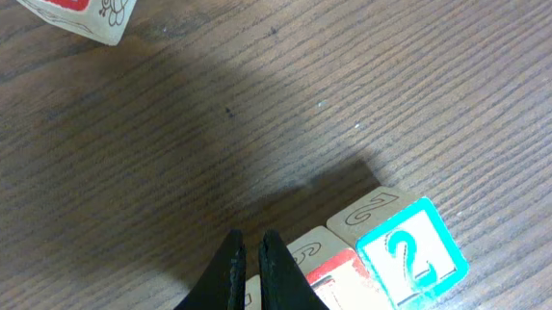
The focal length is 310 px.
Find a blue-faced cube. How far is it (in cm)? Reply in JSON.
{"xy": [408, 251], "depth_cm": 9.9}
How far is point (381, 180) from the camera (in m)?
0.13
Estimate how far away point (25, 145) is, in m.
0.12
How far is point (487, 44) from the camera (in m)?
0.14
